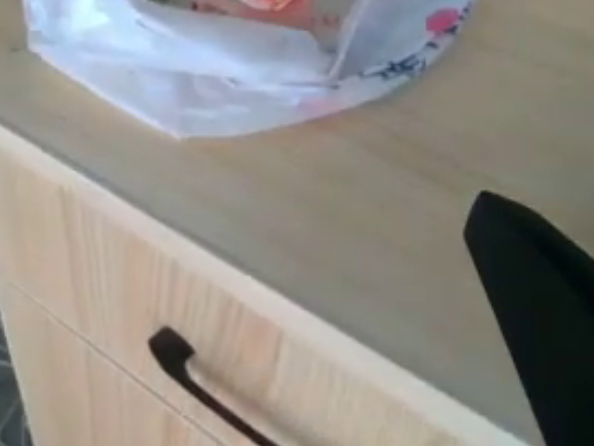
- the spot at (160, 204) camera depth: 31.8cm
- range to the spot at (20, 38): 40.1cm
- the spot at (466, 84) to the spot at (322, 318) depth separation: 12.6cm
